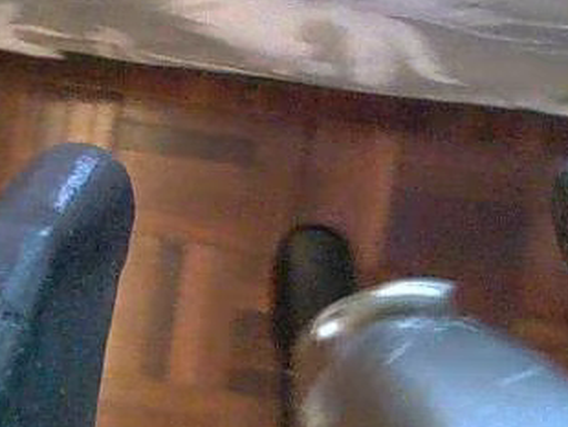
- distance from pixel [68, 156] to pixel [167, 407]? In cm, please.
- roughly 61.2 cm
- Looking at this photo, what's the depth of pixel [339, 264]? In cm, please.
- Its depth is about 63.7 cm.
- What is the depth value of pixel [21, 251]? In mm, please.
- I'd estimate 71 mm.
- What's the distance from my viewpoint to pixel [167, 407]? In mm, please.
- Around 674 mm.
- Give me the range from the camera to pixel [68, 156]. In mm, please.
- 94 mm.
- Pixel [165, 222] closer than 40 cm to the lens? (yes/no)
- no
